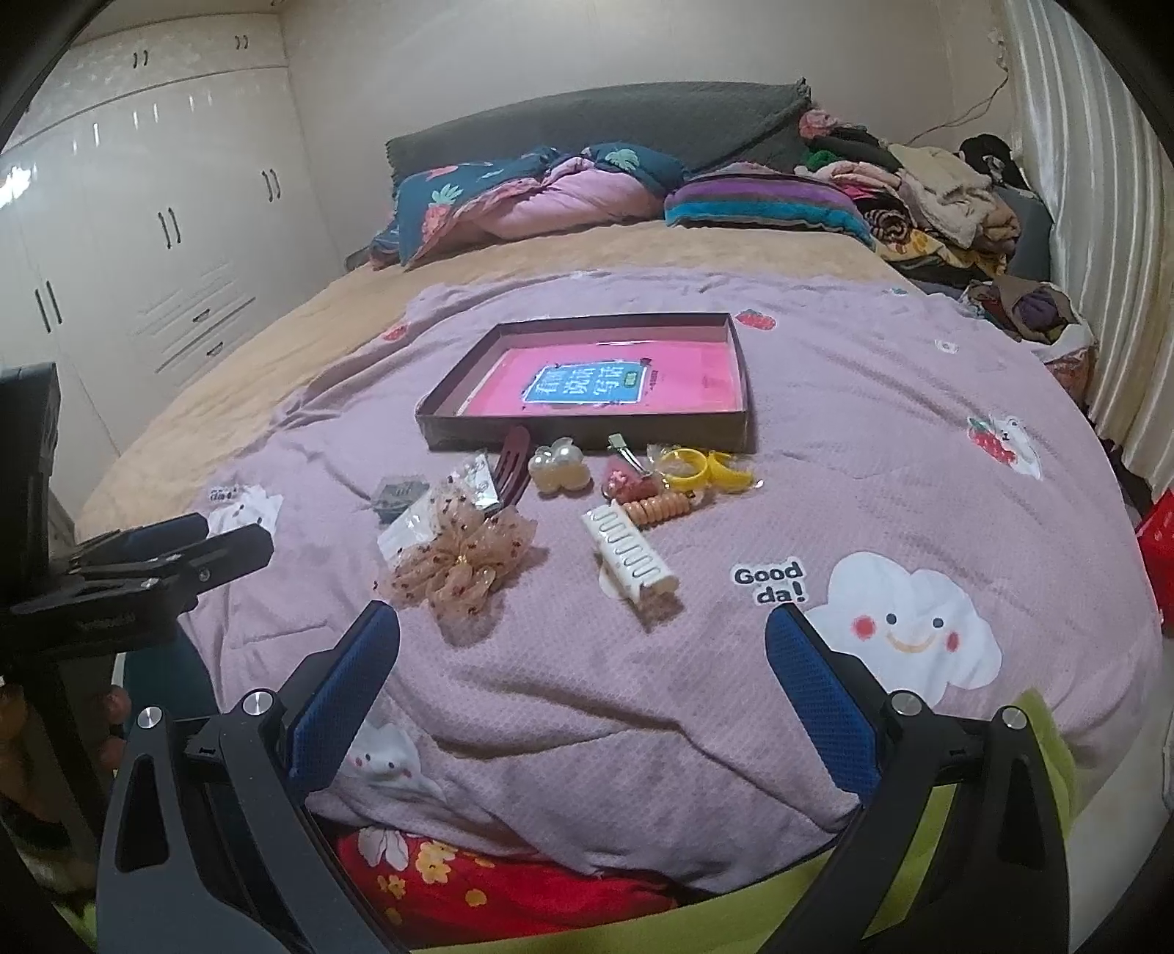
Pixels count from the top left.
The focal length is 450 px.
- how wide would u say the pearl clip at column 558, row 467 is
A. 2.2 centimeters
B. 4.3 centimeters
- B. 4.3 centimeters
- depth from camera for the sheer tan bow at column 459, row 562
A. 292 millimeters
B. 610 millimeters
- A. 292 millimeters
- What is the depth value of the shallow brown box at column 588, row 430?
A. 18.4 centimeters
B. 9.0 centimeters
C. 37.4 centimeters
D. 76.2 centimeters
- C. 37.4 centimeters
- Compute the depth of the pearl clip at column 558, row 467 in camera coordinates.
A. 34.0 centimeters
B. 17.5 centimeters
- A. 34.0 centimeters
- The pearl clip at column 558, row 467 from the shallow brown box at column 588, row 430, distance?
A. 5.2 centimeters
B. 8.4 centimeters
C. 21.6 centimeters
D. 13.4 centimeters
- A. 5.2 centimeters
